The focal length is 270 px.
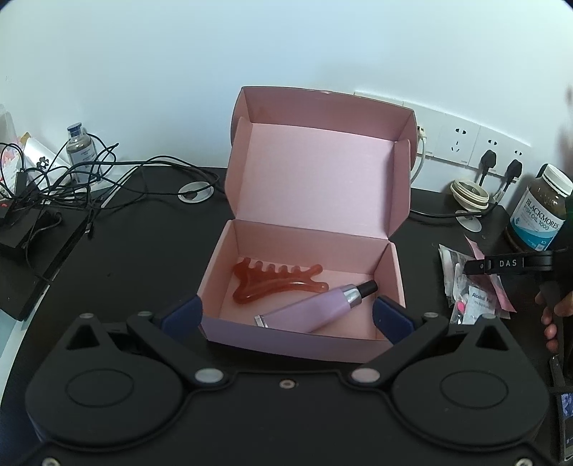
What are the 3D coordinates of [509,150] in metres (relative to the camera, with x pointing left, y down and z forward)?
(-0.464, -0.175, 0.390)

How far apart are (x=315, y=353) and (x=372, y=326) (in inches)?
2.84

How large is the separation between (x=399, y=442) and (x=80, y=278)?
0.373 metres

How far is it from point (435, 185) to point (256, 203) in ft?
1.294

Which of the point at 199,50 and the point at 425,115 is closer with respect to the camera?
the point at 199,50

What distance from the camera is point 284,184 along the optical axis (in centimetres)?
27.8

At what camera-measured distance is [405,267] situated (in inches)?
12.70

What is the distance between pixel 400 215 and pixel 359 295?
91 millimetres

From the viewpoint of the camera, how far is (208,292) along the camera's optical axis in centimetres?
22.5

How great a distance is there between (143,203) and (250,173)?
0.732 ft

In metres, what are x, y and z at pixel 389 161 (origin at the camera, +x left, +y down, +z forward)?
(-0.112, -0.079, 0.269)

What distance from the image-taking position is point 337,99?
9.08 inches

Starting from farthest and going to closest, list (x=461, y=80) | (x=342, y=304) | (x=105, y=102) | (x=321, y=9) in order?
(x=105, y=102) > (x=461, y=80) > (x=321, y=9) > (x=342, y=304)

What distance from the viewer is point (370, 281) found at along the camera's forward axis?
10.85 inches

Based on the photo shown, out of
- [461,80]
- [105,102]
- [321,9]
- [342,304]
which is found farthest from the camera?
[105,102]

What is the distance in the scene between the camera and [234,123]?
0.241 metres

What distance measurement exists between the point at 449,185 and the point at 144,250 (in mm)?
562

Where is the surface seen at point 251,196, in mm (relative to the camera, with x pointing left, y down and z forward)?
(38, -40, 280)

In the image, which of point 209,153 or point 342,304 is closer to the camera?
point 342,304

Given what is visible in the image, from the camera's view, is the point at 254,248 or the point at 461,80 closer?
the point at 254,248

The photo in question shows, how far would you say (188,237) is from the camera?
340 mm

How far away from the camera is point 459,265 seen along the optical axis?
302 millimetres

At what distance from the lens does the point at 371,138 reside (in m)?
0.271
